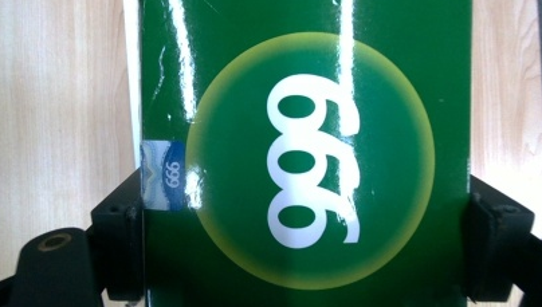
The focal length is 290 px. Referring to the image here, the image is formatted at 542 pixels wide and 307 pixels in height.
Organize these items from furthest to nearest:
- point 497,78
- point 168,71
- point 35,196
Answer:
1. point 497,78
2. point 35,196
3. point 168,71

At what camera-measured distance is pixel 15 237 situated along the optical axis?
268mm

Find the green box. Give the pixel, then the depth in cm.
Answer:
(309, 154), 5.7 cm

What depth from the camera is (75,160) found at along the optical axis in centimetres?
27.6

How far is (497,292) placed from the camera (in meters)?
0.062

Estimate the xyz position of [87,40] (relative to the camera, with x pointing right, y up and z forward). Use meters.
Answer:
(-0.177, 0.109, 0.280)

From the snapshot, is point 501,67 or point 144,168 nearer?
point 144,168

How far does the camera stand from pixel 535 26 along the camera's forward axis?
34.3 centimetres

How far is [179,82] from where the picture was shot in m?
0.056

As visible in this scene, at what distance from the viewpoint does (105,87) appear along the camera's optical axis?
28.1cm

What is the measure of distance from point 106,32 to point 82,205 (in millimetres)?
169

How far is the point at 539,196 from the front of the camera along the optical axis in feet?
1.112

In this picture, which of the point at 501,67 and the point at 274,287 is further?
the point at 501,67

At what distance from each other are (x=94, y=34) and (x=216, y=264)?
30.6cm

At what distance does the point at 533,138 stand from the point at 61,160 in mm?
511

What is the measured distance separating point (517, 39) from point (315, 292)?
427 millimetres

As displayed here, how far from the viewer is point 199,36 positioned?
5.6 cm

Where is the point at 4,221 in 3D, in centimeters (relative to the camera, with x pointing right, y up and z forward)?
(-24.6, -6.3, 26.7)
